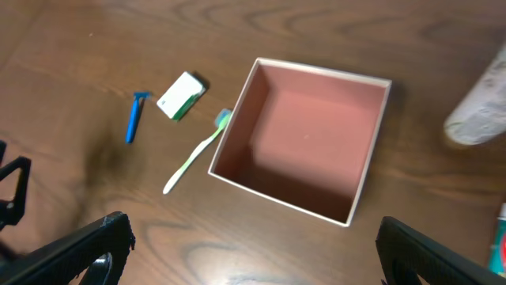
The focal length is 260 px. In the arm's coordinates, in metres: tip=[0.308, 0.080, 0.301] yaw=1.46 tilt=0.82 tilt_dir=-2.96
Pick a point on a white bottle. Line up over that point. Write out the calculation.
White bottle: at (475, 123)
Spot straight below the gripper: (314, 235)
Error right in the image ≈ 0.196 m
Error up in the image ≈ 0.121 m
Image right, in the arm's axes = (cos(yaw), sin(yaw)) = (cos(1.46), sin(1.46)) = (0.111, 0.994)
Image up, in the arm's axes = (-sin(yaw), cos(yaw)) = (-0.994, 0.111)
Move = error right × image right + error up × image up = 0.196 × (0.111, 0.994) + 0.121 × (-0.994, 0.111) = (-0.099, 0.208) m
Goal = tip + move = (0.308, 0.080) + (-0.099, 0.208) = (0.209, 0.288) m
Length of the move = √((-0.099)² + 0.208²) = 0.230 m
Lined up to begin with (within 0.02 m)? 0.230 ≥ 0.02, so no
